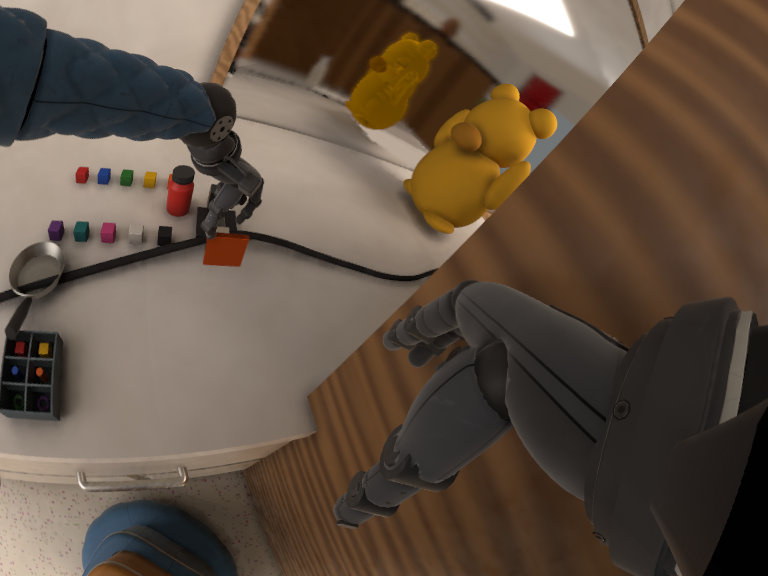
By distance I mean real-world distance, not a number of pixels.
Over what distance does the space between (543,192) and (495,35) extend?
51.99 inches

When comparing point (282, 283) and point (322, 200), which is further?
point (322, 200)

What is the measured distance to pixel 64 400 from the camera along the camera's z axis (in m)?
0.224

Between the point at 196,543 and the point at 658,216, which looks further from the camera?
the point at 196,543

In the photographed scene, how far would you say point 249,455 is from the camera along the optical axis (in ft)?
1.843

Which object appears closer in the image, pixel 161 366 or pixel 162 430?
pixel 162 430

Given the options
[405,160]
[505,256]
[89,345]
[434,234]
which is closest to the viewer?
[505,256]

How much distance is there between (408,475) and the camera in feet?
0.292

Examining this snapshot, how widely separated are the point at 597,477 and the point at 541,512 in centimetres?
21.2

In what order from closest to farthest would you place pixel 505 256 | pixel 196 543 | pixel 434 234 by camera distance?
1. pixel 505 256
2. pixel 196 543
3. pixel 434 234

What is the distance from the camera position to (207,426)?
0.346 meters

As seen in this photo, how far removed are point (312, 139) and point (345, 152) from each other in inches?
6.05

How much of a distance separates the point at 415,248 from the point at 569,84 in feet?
4.825

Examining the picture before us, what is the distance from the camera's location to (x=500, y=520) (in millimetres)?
196

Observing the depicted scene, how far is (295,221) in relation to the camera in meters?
0.727

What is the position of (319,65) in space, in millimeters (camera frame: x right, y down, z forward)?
(-233, -804, 870)

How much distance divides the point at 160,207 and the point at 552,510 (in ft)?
2.557

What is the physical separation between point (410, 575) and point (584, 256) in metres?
0.423

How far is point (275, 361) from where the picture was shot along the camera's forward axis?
0.476 meters

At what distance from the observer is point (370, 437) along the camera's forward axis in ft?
1.106

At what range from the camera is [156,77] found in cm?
13.7

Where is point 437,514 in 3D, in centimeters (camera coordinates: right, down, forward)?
(5.6, 23.6, 25.0)

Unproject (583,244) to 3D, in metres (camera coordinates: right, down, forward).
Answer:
(0.133, -0.029, 0.169)
